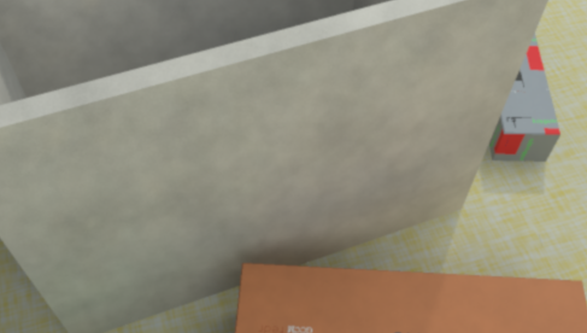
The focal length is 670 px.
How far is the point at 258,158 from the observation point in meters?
0.37

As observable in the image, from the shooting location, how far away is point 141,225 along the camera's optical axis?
373 mm

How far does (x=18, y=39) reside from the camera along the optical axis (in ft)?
1.56

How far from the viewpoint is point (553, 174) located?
0.54m

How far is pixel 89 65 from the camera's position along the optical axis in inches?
20.39

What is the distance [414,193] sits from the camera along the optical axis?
1.534 feet

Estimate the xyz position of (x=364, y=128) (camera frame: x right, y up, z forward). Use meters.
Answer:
(0.040, 0.021, 0.382)

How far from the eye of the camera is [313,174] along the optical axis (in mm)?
399

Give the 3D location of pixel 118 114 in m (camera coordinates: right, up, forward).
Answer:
(-0.078, 0.023, 0.299)

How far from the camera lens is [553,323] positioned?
15.19 inches

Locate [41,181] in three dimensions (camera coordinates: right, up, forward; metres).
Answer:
(-0.119, -0.007, 0.315)

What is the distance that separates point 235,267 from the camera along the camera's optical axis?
1.489 feet
